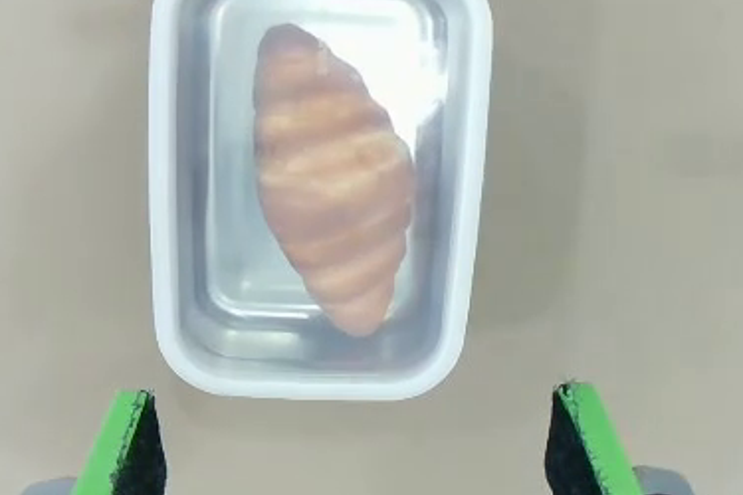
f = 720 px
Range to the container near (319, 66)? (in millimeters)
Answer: It's roughly 304 mm from the lens.
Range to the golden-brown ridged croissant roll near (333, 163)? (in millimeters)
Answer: It's roughly 295 mm from the lens.
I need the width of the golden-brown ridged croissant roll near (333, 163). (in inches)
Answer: That'd be about 2.6 in.
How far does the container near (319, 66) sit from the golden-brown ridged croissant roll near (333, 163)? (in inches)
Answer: It comes to 1.7 in.
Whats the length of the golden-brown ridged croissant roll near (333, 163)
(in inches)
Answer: Looks like 4.9 in.
